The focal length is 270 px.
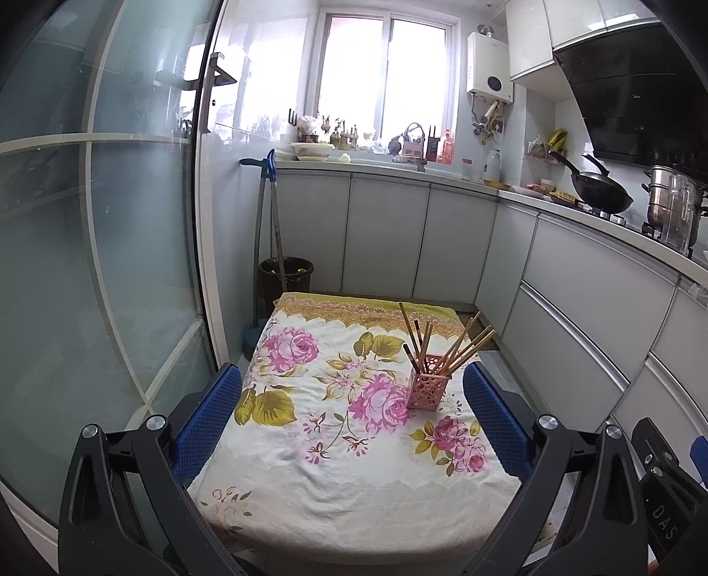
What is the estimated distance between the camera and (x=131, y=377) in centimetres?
27.2

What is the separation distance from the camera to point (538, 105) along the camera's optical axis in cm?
121.0

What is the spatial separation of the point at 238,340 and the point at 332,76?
191.9cm

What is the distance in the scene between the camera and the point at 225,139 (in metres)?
0.70

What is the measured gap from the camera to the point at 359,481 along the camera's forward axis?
0.37 metres

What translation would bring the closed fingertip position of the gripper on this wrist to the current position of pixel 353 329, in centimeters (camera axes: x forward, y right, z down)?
(65.4, -0.2, 7.9)

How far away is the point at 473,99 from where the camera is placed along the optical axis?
4.777 ft

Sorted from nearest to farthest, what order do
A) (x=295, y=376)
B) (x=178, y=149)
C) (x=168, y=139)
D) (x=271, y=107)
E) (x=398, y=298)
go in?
1. (x=168, y=139)
2. (x=178, y=149)
3. (x=295, y=376)
4. (x=271, y=107)
5. (x=398, y=298)

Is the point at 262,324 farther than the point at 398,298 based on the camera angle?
No

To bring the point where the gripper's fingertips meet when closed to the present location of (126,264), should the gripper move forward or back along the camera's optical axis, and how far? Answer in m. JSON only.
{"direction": "forward", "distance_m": 0.144}

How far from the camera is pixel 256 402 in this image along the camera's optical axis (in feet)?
1.62

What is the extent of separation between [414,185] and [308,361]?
103.4cm

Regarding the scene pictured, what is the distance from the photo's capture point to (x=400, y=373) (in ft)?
2.09

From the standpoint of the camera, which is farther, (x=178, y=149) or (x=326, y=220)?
(x=326, y=220)

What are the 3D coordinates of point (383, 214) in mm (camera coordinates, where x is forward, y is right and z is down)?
(1349, 151, -384)

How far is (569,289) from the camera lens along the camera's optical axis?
75.8 centimetres

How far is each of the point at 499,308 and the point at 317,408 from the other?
3.695 ft

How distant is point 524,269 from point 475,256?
15.60 inches

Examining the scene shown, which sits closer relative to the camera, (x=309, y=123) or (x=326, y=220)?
(x=326, y=220)

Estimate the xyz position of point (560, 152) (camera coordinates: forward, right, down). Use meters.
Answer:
(1.235, 1.360, -0.905)

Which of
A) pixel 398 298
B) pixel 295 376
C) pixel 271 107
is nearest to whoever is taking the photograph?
pixel 295 376

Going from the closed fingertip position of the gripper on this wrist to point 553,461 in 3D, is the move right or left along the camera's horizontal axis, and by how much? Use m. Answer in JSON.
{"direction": "right", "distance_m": 0.054}

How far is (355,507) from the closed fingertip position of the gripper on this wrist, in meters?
0.36

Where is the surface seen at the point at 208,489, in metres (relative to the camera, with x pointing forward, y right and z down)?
(0.296, -0.228, 0.312)

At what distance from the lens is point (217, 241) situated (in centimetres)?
79.6

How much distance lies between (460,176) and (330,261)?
112.2cm

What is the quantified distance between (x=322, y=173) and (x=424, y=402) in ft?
3.73
